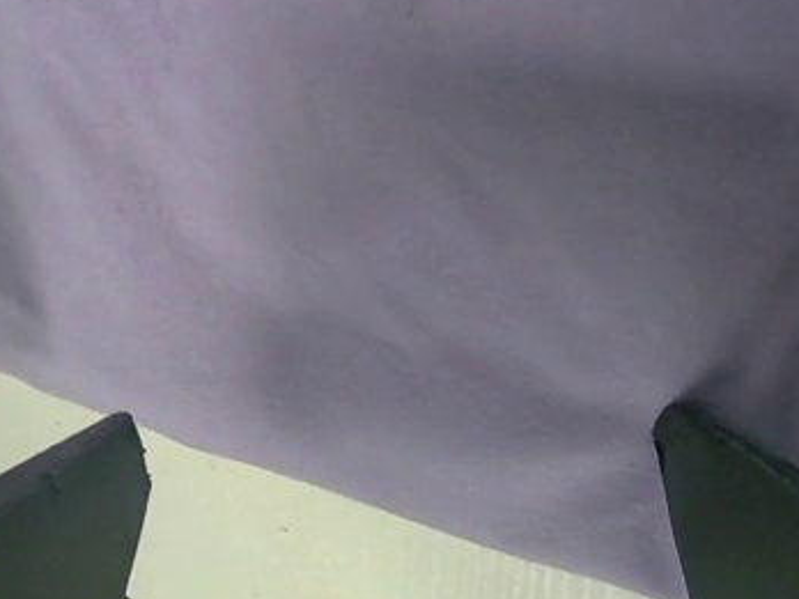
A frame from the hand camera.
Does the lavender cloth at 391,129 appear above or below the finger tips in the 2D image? above
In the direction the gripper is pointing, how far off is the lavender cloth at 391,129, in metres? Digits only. 0.051
